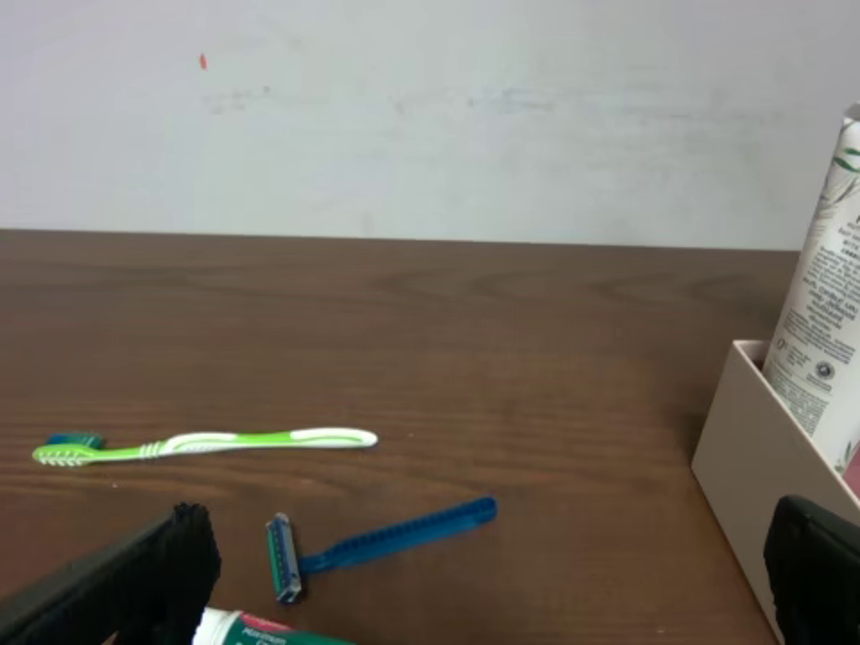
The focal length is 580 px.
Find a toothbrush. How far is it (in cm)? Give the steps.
Location: (72, 448)
Endpoints: (34, 450), (375, 443)
Size in the image = sqrt((375 - 34)^2 + (450 - 443)^2) = 341 px
True size ≈ 19.2 cm
Depth = focal length * true size / size in the image = 580 * 19.2 / 341 = 32.7 cm
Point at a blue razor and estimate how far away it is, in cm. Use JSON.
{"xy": [395, 538], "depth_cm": 29.1}
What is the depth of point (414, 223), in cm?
61.2
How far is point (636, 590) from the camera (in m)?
0.279
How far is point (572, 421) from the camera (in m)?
0.382
